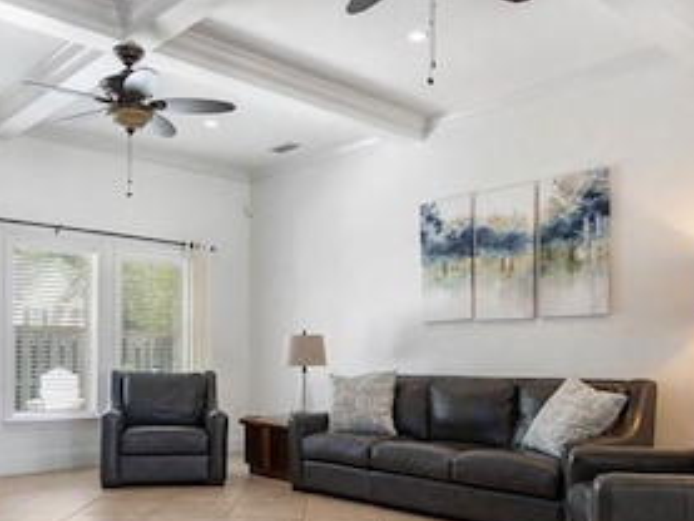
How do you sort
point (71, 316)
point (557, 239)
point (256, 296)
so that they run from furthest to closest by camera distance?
point (256, 296) > point (71, 316) > point (557, 239)

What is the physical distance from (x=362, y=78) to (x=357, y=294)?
79.7 inches

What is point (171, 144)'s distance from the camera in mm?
6821

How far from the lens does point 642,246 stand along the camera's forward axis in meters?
4.95

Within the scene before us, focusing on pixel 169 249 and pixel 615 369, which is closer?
pixel 615 369

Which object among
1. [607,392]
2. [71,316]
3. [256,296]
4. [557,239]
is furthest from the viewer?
[256,296]

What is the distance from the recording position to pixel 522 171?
561 cm

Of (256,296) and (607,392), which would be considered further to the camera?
(256,296)

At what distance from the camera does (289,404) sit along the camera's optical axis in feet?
23.3

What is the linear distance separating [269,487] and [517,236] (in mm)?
2746

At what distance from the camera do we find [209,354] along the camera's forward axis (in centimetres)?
714

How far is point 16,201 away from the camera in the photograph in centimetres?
609

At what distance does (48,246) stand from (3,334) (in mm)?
919

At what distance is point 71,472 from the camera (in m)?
5.97

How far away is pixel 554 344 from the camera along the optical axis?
5.24 m

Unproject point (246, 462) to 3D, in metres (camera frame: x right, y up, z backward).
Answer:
(-0.95, -1.91, -6.25)

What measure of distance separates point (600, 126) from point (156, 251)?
417 centimetres

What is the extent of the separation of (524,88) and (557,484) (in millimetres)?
3024

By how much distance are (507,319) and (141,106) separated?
3.07 m

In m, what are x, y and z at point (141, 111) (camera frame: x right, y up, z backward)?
(-1.28, 0.89, -4.35)

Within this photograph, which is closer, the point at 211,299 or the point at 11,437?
the point at 11,437

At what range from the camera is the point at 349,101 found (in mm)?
5562

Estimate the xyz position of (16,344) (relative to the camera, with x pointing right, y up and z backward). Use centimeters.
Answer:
(-299, -76, -595)
